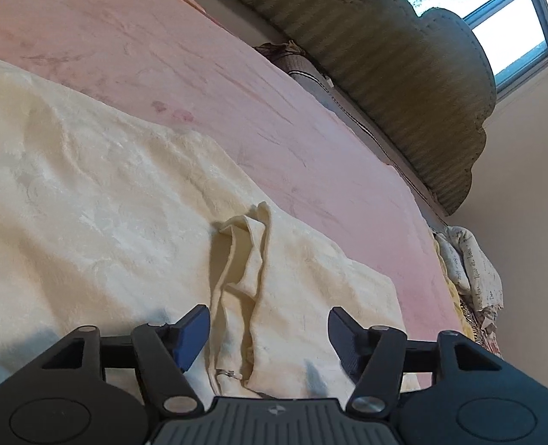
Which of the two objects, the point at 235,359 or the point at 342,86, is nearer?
the point at 235,359

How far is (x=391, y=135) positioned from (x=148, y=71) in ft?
5.509

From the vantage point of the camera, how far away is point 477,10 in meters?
1.214

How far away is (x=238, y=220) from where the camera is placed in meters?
0.236

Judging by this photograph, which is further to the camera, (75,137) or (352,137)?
(352,137)

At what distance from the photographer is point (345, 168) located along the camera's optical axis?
610 millimetres

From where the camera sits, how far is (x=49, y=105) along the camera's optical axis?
0.531 ft

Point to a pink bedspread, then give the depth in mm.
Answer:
(202, 61), 409 mm

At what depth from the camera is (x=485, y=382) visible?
56mm

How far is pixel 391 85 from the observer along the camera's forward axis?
4.868 ft

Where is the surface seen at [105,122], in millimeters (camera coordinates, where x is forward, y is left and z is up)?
(199, 119, 72)

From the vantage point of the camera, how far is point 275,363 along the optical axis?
0.195 metres

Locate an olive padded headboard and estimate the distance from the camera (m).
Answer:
[400,91], 1.507 m

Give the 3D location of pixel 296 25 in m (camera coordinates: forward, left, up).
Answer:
(1.234, -0.096, 0.877)

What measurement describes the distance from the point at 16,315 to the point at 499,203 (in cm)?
271.3

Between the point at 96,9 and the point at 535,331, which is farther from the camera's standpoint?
the point at 535,331

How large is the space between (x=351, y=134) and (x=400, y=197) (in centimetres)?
22.0

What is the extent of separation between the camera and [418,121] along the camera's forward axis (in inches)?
65.25

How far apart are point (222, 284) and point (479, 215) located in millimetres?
2557
